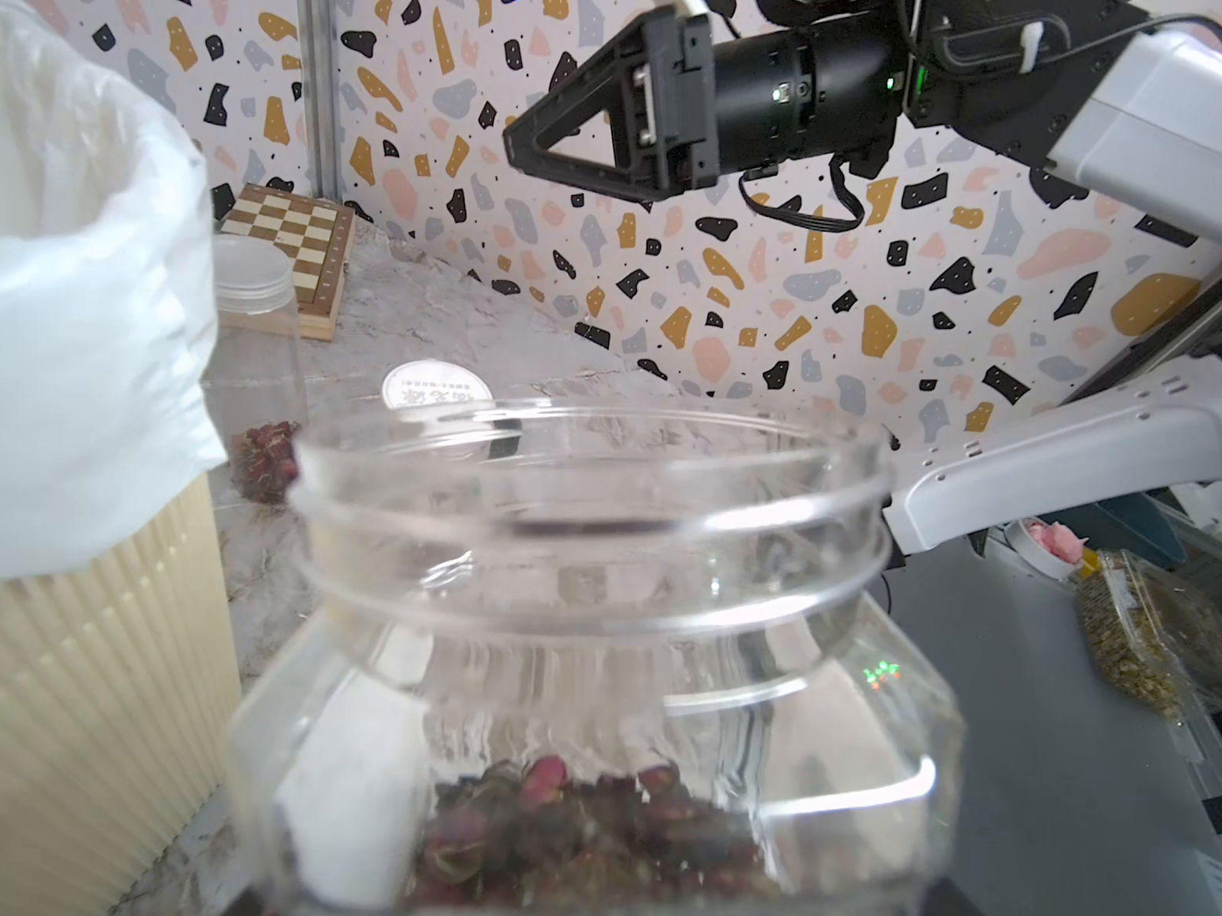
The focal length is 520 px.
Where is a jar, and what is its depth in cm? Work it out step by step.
Position in the image: (252, 380)
Endpoints: (241, 236), (264, 503)
Apparent span = sqrt((264 - 241)^2 + (503 - 236)^2) = 268 px
Actual span: about 17.4 cm
Distance = focal length * actual span / apparent span = 520 * 17.4 / 268 = 33.8 cm
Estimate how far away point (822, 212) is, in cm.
59.0
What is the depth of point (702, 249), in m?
0.650
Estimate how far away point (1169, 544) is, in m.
0.728
